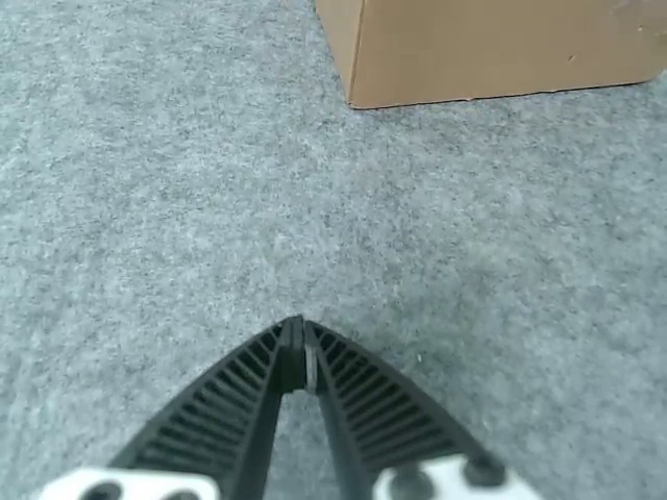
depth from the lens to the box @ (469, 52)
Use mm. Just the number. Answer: 233
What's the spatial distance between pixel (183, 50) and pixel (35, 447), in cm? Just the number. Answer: 20.7
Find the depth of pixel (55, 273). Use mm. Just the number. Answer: 192
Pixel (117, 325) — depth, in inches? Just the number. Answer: 7.2
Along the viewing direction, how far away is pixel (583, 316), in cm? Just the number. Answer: 20.1
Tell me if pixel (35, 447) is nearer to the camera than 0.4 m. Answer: yes
